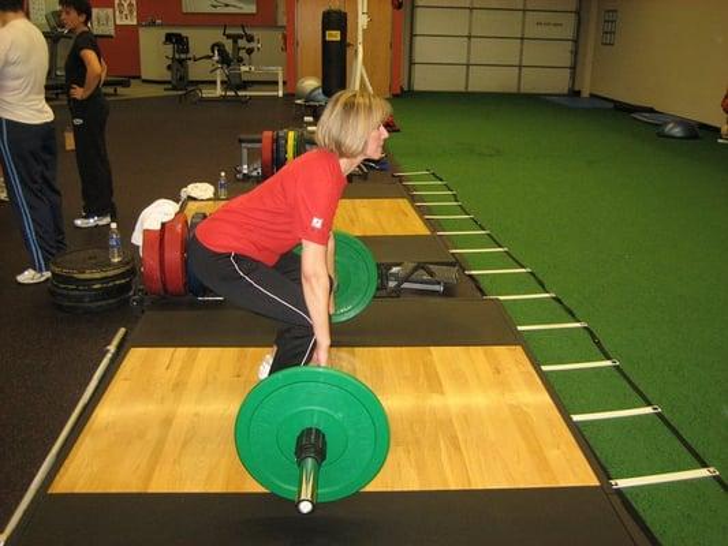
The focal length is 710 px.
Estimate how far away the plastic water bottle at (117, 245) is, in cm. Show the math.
Endpoints: (114, 222), (117, 263)
Actual size ≈ 18.8 cm
Apparent size = sqrt((117 - 114)^2 + (263 - 222)^2) = 41 px
Depth = focal length * actual size / apparent size = 710 * 18.8 / 41 = 325.6 cm
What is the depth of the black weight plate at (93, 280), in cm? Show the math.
Endpoints: (50, 279), (133, 279)
Actual size ≈ 36.8 cm
Apparent size = 133 - 50 = 83 px
Depth = focal length * actual size / apparent size = 710 * 36.8 / 83 = 314.8 cm
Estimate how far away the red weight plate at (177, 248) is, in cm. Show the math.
Endpoints: (177, 213), (177, 295)
Actual size ≈ 35.0 cm
Apparent size = 295 - 213 = 82 px
Depth = focal length * actual size / apparent size = 710 * 35.0 / 82 = 303.0 cm
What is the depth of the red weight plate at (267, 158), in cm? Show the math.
Endpoints: (267, 130), (266, 179)
Actual size ≈ 35.4 cm
Apparent size = sqrt((267 - 266)^2 + (179 - 130)^2) = 49 px
Depth = focal length * actual size / apparent size = 710 * 35.4 / 49 = 512.9 cm
